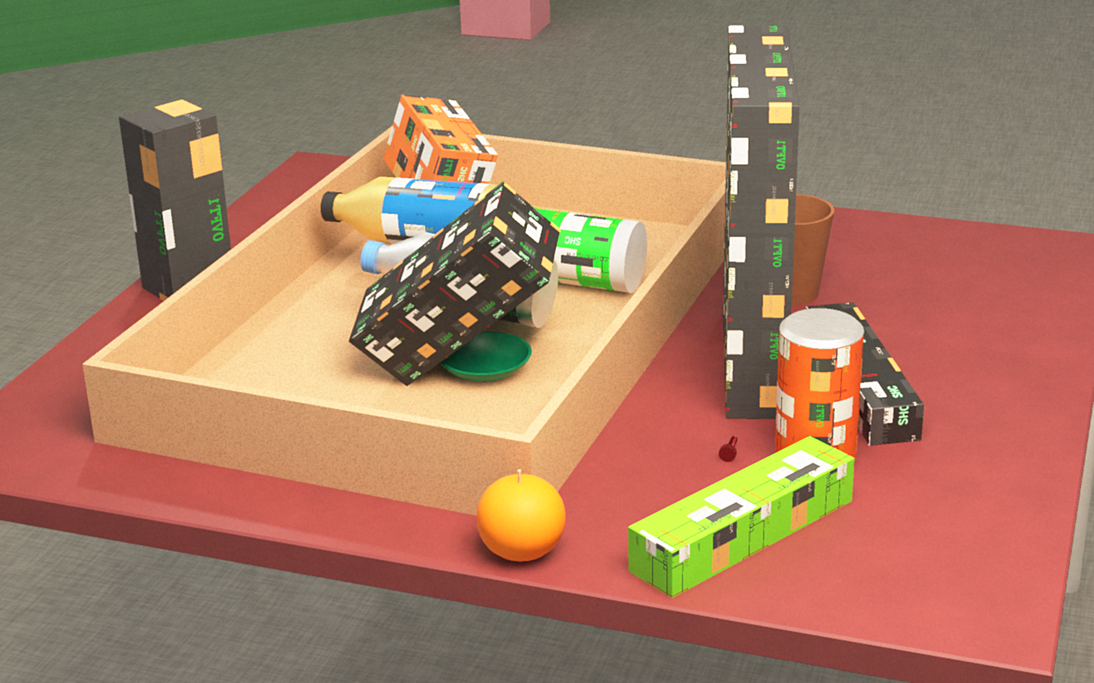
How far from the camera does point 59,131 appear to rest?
13.950 ft

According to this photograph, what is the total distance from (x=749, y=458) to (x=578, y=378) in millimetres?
159

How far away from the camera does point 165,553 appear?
2659 millimetres

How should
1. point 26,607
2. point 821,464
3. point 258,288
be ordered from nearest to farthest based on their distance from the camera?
point 821,464
point 258,288
point 26,607

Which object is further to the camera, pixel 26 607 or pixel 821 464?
pixel 26 607

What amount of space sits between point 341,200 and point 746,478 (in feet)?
1.921

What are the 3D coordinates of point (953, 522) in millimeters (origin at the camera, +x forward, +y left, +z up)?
(1410, -313, -140)

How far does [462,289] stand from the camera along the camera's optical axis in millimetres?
1540

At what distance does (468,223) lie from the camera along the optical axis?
5.079ft

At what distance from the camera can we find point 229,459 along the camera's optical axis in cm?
150.6

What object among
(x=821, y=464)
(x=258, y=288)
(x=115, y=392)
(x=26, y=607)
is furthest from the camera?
(x=26, y=607)

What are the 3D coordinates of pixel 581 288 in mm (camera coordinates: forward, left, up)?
(1796, -34, 52)

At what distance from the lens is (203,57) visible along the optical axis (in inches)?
185.86

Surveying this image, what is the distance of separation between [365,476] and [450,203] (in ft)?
1.200

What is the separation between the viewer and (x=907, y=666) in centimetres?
127.6

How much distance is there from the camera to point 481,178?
5.962 ft

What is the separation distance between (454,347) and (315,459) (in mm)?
178

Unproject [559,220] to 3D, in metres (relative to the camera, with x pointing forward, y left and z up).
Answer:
(1.775, -0.012, 0.117)

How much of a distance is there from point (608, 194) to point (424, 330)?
432 mm

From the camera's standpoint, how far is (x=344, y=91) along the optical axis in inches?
175.43

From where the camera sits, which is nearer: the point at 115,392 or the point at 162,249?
the point at 115,392

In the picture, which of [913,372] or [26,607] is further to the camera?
[26,607]

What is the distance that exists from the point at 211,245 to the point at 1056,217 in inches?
91.38
